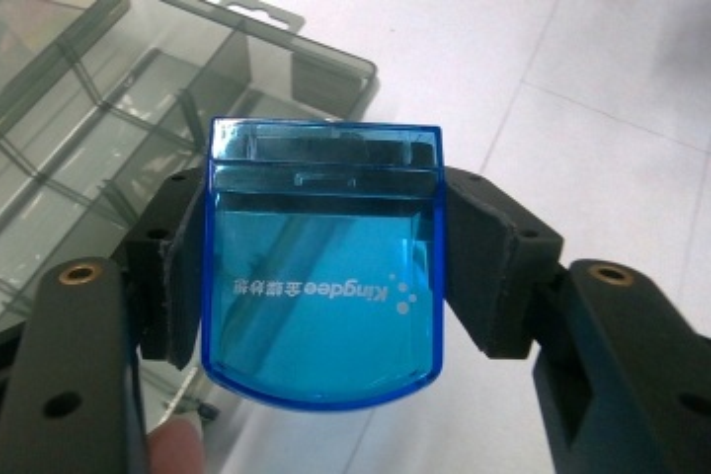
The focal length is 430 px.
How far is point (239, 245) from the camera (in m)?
0.083
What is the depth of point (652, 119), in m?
0.216
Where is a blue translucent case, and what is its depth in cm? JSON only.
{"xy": [322, 305], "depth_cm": 8.1}
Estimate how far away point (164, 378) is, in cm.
16.4
